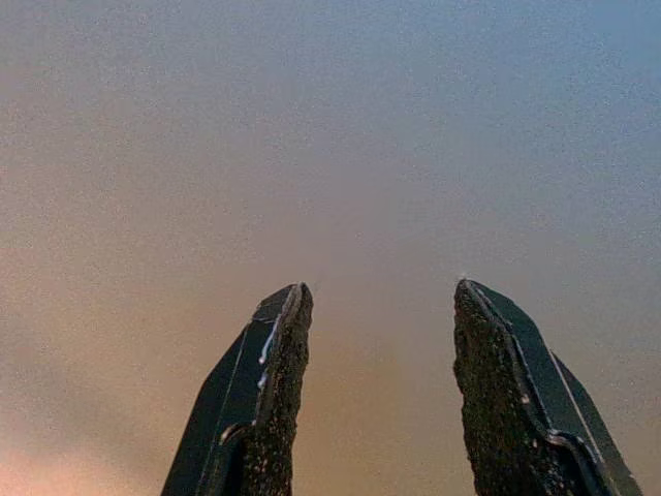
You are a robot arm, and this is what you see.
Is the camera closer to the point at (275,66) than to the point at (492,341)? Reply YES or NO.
NO
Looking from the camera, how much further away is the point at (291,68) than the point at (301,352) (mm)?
58 mm
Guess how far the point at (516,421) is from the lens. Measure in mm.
69 mm
